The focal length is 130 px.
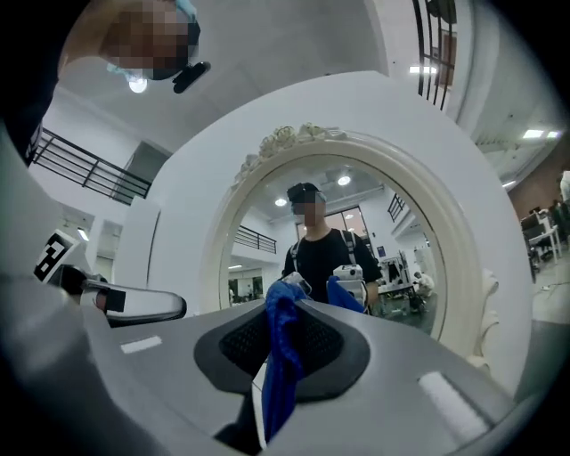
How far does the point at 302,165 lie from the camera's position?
1.039 ft

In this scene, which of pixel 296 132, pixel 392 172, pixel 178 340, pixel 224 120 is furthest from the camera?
pixel 224 120

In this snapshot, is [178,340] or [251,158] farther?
[251,158]

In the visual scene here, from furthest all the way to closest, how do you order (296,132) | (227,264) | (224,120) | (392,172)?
(224,120)
(227,264)
(296,132)
(392,172)

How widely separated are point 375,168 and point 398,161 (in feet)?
0.15

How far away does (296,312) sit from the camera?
96 millimetres

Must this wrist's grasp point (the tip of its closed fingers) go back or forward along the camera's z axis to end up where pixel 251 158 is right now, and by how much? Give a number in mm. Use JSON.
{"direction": "forward", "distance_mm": 211}

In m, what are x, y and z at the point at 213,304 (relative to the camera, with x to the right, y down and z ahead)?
(-0.180, 0.183, 0.295)

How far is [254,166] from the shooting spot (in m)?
0.32

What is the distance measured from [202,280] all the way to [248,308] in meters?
0.30

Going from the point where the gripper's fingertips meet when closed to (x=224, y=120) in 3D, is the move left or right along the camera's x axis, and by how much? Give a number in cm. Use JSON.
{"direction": "left", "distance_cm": 45.7}

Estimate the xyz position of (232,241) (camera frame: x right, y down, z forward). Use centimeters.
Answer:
(-14.7, 2.8, 36.2)

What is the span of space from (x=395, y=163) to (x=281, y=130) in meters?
0.26

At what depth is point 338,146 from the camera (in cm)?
23.6

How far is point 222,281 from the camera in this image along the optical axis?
1.076 feet

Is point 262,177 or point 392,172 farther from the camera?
point 262,177

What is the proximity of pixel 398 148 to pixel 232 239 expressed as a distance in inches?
16.73

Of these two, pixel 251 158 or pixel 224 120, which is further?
pixel 224 120

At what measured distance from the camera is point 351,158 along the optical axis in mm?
238

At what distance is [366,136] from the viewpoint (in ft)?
0.66

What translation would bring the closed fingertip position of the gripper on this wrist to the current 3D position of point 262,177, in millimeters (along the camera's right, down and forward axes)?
(-52, -195, 231)

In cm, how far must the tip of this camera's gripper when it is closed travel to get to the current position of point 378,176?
26.6

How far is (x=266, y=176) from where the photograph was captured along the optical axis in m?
0.34

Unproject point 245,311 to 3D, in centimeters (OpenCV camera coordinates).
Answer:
(-2.6, 5.3, 8.0)

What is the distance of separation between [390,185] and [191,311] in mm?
617

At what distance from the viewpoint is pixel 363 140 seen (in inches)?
7.95

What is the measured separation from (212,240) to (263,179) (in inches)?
8.20
